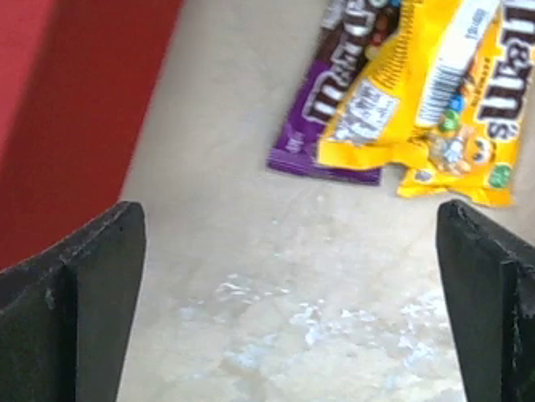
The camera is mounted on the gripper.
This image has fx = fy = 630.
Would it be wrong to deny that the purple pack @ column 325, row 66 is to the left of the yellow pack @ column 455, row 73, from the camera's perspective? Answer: Yes
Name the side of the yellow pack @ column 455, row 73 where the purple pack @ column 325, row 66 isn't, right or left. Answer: Right
